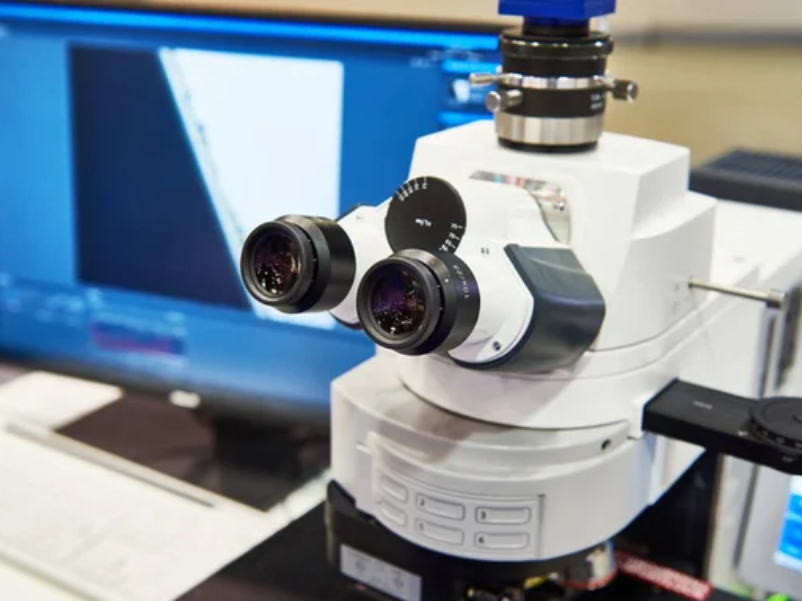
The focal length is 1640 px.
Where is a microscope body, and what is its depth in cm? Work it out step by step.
Location: (551, 418)
Edge pixels: (438, 550), (655, 145)
Apparent size = √((655 − 438)² + (550 − 145)²) = 459 px
True size ≈ 20.4 cm
Distance = focal length × true size ÷ apparent size = 1640 × 20.4 ÷ 459 = 72.9 cm
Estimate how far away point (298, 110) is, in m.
0.951
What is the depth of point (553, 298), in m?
0.690
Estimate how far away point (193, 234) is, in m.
1.009
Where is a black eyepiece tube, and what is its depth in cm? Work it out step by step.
Location: (298, 264)
Edge pixels: (240, 264), (355, 265)
Apparent size = √((355 − 240)² + (265 − 264)²) = 115 px
True size ≈ 4.8 cm
Distance = focal length × true size ÷ apparent size = 1640 × 4.8 ÷ 115 = 68.5 cm
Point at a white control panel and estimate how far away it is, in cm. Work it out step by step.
Location: (457, 518)
Edge pixels: (374, 499), (537, 539)
Apparent size = √((537 − 374)² + (539 − 499)²) = 168 px
True size ≈ 7.5 cm
Distance = focal length × true size ÷ apparent size = 1640 × 7.5 ÷ 168 = 73.2 cm
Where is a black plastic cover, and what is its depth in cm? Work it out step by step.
Location: (553, 311)
Edge pixels: (540, 372), (565, 248)
Apparent size = √((565 − 540)² + (372 − 248)²) = 126 px
True size ≈ 5.4 cm
Distance = focal length × true size ÷ apparent size = 1640 × 5.4 ÷ 126 = 70.3 cm
